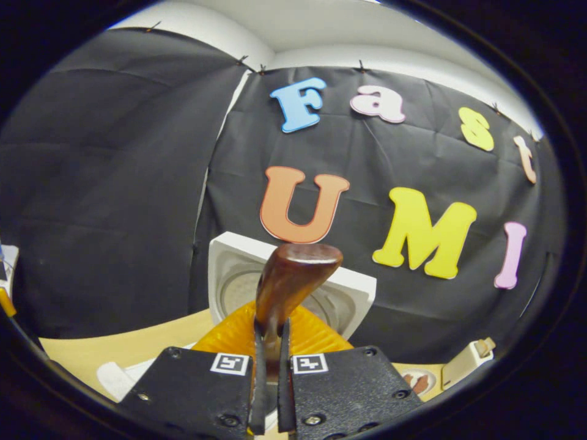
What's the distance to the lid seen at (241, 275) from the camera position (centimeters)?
approx. 25.0 cm

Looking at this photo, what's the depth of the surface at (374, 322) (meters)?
approx. 0.577 m

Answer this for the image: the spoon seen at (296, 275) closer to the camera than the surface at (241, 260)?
yes

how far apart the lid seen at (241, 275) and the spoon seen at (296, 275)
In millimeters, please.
approx. 196 mm

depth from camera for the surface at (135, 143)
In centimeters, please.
approx. 60.7 cm

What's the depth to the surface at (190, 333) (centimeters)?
approx. 44.0 cm

